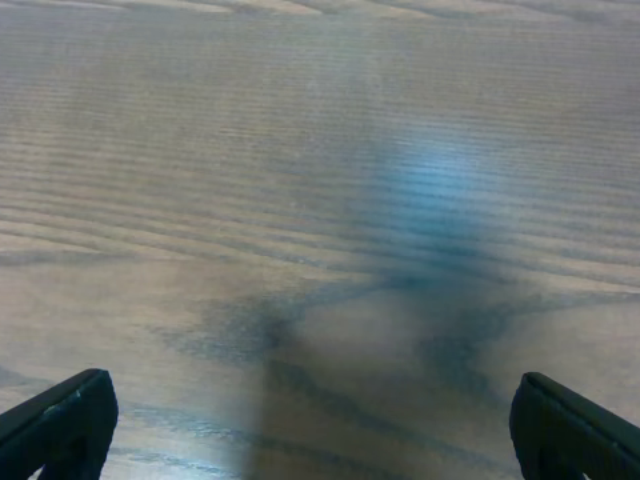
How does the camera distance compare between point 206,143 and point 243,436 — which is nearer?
point 243,436

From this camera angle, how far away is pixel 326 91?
25.3cm

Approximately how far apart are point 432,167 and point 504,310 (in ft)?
0.265

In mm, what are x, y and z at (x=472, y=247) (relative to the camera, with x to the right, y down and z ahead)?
(73, 4, 210)

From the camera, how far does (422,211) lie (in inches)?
8.61

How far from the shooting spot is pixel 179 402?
0.183 m

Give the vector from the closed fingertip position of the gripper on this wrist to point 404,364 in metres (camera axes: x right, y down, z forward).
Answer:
(0.040, 0.020, 0.092)

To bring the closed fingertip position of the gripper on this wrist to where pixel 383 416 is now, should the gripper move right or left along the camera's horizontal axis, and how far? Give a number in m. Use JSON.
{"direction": "right", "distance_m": 0.029}

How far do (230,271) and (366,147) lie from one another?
98 millimetres

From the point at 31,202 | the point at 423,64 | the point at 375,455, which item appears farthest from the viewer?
the point at 423,64

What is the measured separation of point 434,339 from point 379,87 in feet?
0.483

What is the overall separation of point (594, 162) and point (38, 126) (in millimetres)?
311

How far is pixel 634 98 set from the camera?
0.807 ft

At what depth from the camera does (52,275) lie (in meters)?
0.208

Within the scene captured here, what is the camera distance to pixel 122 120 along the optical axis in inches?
9.77

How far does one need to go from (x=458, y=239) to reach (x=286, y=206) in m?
0.087

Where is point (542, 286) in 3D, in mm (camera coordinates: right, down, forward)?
(102, 21, 201)

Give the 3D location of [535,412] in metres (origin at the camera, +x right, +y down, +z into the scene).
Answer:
(0.043, 0.034, 0.087)

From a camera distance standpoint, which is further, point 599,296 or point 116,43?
point 116,43

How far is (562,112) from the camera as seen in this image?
243 millimetres

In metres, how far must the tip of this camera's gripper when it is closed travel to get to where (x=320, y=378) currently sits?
0.094

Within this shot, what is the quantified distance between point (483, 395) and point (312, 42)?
221 mm

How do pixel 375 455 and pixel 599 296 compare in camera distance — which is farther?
pixel 599 296

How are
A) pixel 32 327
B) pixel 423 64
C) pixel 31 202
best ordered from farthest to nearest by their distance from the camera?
1. pixel 423 64
2. pixel 31 202
3. pixel 32 327

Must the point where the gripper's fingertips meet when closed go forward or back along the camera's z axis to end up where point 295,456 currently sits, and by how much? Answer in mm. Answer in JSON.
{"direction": "forward", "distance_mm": 78}

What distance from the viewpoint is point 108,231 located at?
218 millimetres

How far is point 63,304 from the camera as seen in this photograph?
0.202m
